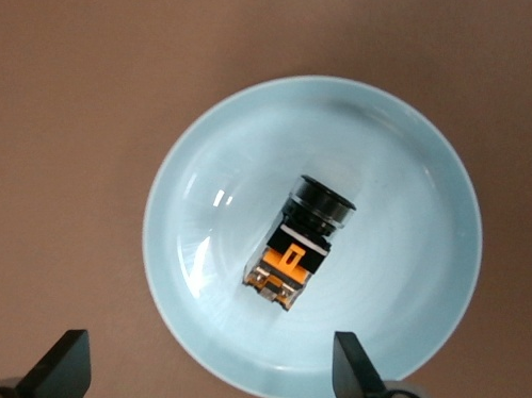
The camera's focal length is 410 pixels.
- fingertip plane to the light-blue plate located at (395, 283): 7.3 cm
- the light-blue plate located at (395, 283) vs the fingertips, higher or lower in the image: higher
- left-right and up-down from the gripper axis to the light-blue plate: right by 10.0 cm / up by 0.7 cm
